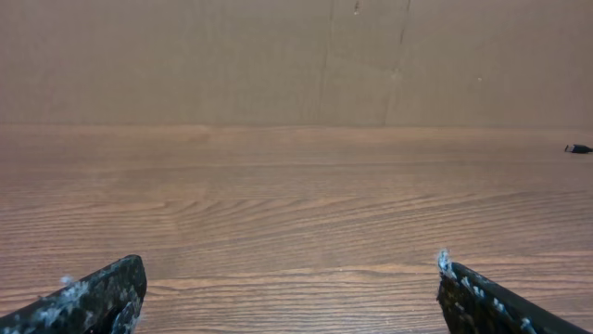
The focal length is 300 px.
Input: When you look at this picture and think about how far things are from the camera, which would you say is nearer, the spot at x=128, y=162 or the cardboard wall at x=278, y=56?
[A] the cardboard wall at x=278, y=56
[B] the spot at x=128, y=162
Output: B
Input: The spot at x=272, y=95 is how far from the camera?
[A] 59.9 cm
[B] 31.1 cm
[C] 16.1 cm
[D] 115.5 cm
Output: A
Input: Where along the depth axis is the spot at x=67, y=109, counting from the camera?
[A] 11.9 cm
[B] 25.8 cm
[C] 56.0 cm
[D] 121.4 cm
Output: C
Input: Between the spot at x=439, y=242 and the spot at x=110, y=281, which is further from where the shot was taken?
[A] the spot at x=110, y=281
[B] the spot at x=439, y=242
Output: B
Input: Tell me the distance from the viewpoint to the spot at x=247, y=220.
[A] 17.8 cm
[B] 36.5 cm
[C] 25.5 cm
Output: B
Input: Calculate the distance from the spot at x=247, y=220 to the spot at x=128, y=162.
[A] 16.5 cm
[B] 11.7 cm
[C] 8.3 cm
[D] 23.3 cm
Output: D
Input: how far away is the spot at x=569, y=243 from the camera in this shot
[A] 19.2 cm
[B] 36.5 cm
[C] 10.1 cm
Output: B
